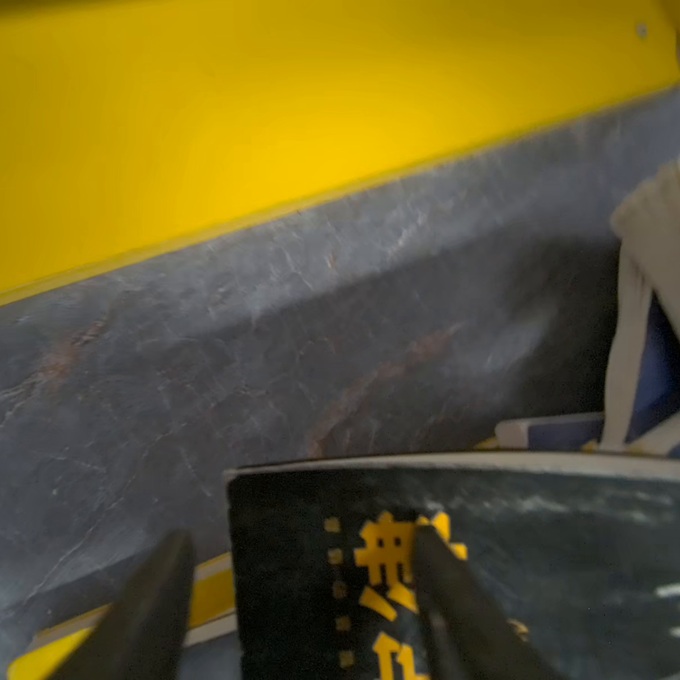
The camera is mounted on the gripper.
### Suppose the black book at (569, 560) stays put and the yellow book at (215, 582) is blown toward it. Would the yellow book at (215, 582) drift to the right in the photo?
Yes.

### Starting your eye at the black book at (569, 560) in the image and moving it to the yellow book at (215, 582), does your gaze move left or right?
Left.

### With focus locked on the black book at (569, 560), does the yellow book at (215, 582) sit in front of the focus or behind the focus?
Behind the focus.

